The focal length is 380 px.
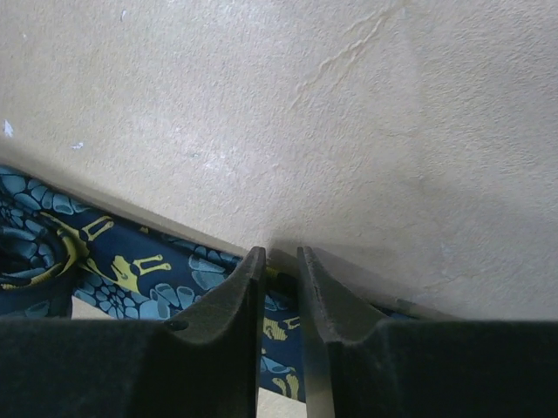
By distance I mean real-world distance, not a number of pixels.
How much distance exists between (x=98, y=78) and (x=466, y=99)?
0.439 feet

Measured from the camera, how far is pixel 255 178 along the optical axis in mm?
146

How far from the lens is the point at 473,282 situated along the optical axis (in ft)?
0.448

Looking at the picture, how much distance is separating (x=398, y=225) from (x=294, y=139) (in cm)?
4.9

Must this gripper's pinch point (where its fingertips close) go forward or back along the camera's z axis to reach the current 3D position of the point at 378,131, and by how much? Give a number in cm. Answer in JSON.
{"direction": "back", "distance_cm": 2.2}

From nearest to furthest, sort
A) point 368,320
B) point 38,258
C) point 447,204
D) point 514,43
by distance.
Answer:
point 368,320, point 514,43, point 447,204, point 38,258

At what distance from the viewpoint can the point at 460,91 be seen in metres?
0.116

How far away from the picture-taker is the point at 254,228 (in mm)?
154

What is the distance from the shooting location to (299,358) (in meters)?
0.154

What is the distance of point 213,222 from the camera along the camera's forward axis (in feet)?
0.519

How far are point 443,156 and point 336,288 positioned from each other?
2.38 inches

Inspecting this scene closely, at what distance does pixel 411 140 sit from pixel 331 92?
0.102ft

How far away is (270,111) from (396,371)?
0.112 metres

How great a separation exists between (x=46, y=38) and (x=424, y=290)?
17.6 cm

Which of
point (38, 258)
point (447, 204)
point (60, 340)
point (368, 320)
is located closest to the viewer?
point (60, 340)

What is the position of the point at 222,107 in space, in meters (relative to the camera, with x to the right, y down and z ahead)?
(-0.020, -0.037, 0.139)

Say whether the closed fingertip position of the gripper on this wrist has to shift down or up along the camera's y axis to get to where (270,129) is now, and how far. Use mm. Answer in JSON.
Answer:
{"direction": "up", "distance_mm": 46}

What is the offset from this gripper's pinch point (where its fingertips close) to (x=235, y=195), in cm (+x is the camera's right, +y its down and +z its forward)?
(-1.8, -2.3, 0.1)

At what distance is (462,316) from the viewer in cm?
14.2

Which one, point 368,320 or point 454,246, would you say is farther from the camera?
point 454,246

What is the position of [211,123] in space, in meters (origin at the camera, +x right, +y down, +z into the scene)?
(-0.025, -0.032, 0.142)

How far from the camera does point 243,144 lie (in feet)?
0.466

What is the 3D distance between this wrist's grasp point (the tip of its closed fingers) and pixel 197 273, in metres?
0.035

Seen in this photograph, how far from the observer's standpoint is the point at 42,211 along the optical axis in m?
0.167

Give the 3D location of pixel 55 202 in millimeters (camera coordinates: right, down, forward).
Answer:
(-98, -3, 167)

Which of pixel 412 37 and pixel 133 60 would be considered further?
pixel 133 60

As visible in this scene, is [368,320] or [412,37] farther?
[412,37]
